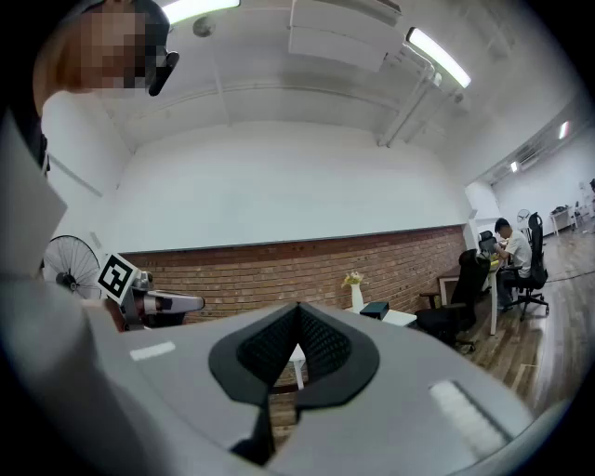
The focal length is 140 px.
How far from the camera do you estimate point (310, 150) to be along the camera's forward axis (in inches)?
59.69

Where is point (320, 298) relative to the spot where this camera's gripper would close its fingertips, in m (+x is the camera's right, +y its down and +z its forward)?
(0.186, 0.527, 1.106)

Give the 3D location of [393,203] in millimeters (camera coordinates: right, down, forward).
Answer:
(1105, -387, 1468)

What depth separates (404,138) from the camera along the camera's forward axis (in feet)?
6.29

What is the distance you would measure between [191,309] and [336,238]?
1334 mm

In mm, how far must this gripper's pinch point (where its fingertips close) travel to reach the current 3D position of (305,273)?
1196

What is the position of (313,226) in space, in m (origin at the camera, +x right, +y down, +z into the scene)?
(0.117, -0.083, 1.248)

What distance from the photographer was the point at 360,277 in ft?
3.80

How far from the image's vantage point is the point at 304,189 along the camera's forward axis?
4.413ft

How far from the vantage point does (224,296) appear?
1.11 metres

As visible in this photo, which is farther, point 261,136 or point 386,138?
point 386,138

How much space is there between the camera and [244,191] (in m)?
1.26

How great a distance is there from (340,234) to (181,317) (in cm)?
123.2

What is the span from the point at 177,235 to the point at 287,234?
41.02 inches

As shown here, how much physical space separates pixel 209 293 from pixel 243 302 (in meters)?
0.33

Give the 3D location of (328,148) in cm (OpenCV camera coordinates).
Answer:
(34.9, -109.4, 157.2)

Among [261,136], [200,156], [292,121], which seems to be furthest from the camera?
[292,121]

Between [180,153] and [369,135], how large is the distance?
106.82 inches

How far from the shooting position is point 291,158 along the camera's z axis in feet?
4.72

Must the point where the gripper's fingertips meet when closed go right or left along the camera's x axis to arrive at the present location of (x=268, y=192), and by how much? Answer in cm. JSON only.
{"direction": "left", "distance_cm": 30.1}

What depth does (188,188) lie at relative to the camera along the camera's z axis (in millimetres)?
1189

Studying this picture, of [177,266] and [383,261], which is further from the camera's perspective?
[383,261]

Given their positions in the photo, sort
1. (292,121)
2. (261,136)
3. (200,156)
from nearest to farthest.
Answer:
1. (200,156)
2. (261,136)
3. (292,121)

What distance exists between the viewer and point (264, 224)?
1193 millimetres

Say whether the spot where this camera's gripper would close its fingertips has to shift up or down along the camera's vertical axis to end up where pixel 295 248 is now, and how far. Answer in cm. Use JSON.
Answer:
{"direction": "down", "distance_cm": 7.1}

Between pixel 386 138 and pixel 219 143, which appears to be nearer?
pixel 219 143

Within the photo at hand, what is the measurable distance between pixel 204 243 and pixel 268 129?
1.57 metres
